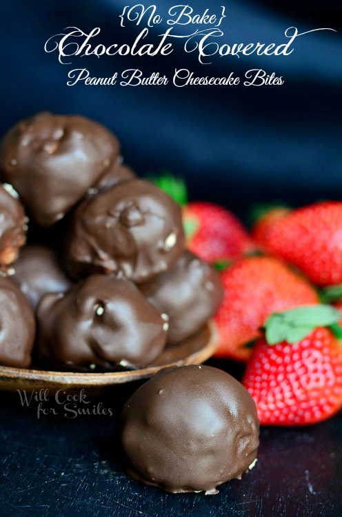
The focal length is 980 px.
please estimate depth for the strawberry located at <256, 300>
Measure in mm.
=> about 321 mm
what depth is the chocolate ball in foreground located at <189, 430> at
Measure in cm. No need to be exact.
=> about 24 cm
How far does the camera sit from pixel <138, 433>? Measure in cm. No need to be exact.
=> about 25 cm
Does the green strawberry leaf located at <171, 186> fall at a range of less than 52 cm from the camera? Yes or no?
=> yes
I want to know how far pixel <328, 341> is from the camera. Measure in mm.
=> about 280 mm
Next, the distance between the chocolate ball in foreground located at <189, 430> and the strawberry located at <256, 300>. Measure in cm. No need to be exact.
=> about 9 cm
